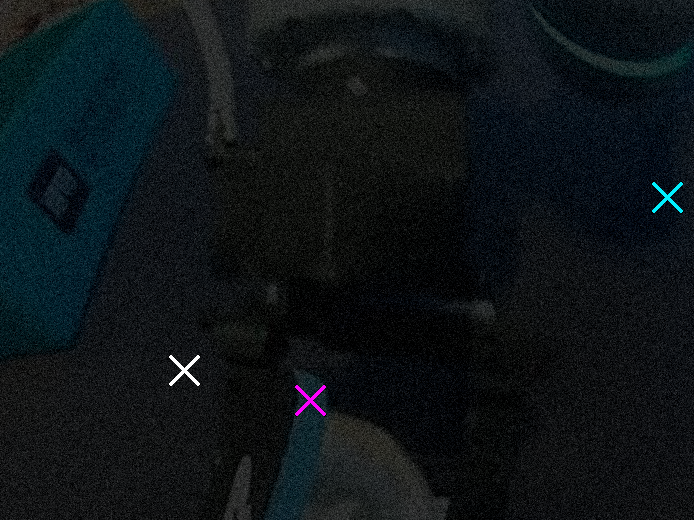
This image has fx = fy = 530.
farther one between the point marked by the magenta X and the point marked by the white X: point marked by the white X
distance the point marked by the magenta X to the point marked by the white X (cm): 24.8
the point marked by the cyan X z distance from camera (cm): 31.6
